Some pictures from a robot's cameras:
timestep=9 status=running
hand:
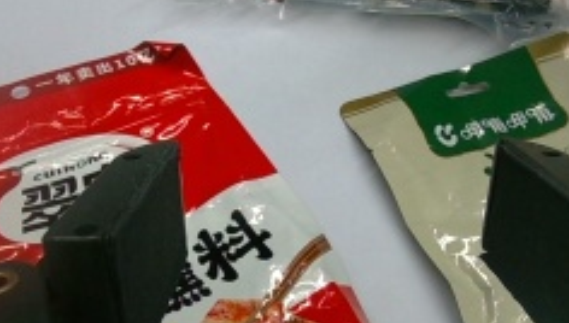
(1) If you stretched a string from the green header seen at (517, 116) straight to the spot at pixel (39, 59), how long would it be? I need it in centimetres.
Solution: 23.1 cm
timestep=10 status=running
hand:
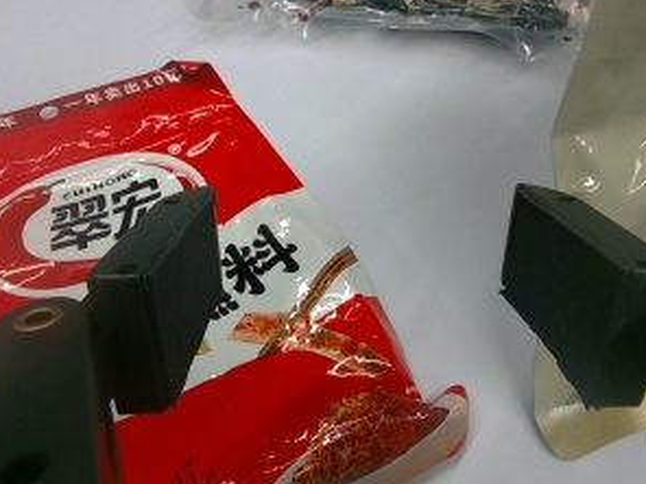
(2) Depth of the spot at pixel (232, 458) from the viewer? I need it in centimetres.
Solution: 12.3 cm
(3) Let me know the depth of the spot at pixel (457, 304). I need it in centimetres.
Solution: 17.6 cm
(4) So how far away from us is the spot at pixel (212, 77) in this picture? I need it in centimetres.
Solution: 23.4 cm
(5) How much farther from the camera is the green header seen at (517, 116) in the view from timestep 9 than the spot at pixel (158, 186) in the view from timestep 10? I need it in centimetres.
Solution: 4.7 cm
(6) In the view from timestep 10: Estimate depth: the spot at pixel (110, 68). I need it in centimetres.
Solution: 24.2 cm
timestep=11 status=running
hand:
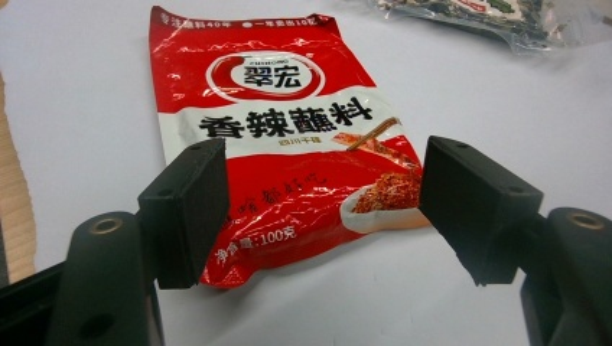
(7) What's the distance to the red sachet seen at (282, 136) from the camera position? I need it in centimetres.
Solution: 18.7 cm
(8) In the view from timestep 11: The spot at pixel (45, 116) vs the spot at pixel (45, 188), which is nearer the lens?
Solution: the spot at pixel (45, 188)
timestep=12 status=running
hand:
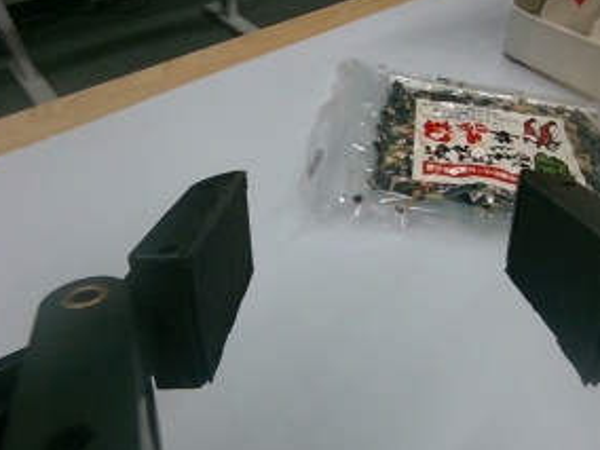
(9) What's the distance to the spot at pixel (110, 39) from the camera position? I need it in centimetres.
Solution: 180.8 cm
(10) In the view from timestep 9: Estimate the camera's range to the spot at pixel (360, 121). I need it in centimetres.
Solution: 24.2 cm
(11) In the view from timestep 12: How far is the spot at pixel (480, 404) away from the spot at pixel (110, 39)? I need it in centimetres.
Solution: 194.6 cm
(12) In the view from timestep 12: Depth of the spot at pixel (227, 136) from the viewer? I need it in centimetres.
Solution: 35.3 cm
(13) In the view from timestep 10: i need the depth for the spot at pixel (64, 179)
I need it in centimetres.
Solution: 19.6 cm
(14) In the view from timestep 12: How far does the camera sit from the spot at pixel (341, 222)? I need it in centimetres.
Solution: 29.3 cm
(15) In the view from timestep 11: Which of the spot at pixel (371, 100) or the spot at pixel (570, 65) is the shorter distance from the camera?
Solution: the spot at pixel (371, 100)
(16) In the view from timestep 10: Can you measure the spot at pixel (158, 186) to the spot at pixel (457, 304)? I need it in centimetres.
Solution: 13.0 cm
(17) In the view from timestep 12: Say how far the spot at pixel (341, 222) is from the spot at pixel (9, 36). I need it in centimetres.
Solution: 154.3 cm
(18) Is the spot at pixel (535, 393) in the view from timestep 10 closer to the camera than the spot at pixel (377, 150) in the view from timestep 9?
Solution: yes
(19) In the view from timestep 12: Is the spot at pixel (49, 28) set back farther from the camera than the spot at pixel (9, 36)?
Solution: yes
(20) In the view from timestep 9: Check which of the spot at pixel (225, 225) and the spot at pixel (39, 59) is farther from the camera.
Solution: the spot at pixel (39, 59)
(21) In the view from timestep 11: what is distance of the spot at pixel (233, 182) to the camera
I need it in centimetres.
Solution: 14.9 cm
